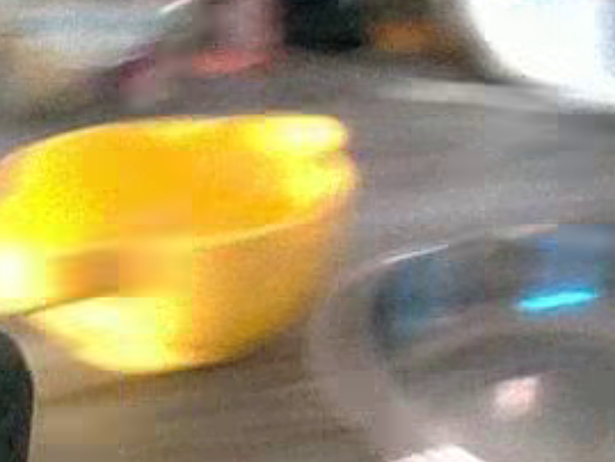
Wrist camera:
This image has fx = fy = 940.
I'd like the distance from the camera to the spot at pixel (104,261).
Roughly 24 centimetres.
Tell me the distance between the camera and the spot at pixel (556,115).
Approximately 58 centimetres.
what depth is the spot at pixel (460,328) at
Its depth is about 30 centimetres.
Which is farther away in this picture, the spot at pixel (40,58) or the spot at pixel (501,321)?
The spot at pixel (40,58), I'd say.
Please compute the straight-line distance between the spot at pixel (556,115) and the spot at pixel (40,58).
roughly 31 centimetres
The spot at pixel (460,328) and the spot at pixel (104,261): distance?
roughly 12 centimetres
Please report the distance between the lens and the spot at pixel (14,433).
Depth: 9 centimetres.
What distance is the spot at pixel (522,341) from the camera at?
It's about 30 centimetres away.
